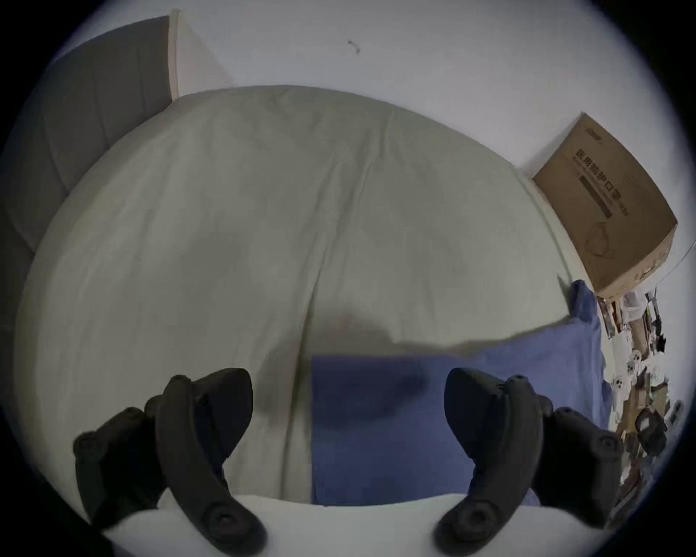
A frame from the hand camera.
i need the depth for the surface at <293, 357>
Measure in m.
0.103
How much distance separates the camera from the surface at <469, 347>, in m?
0.129
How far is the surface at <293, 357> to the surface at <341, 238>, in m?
0.090
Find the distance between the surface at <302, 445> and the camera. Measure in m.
0.080
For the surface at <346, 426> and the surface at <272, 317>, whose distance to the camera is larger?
surface at <272, 317>
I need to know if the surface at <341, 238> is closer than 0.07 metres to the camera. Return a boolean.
False
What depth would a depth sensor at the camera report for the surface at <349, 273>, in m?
0.138
